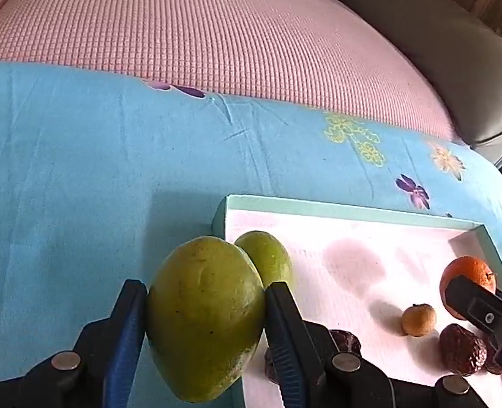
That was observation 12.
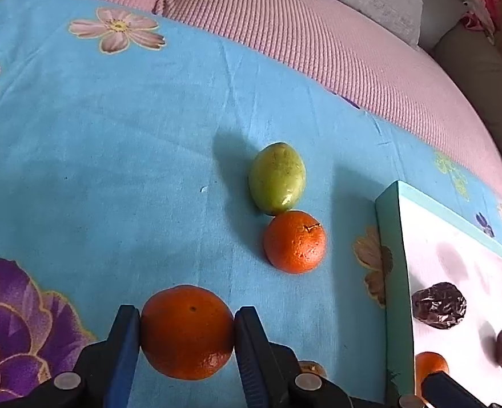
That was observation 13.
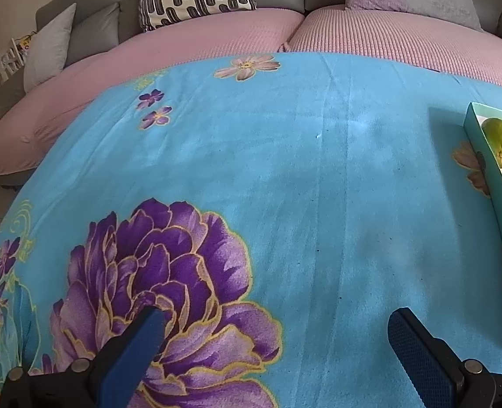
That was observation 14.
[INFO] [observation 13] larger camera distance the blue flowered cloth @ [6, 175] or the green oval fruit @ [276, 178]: The green oval fruit.
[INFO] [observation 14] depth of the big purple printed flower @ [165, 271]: 159 millimeters.
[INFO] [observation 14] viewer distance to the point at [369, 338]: 113 millimeters.
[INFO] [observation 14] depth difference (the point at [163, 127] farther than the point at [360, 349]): 158 millimeters.
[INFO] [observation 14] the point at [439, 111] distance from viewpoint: 218 millimeters.
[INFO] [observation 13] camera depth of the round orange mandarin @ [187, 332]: 108 millimeters.
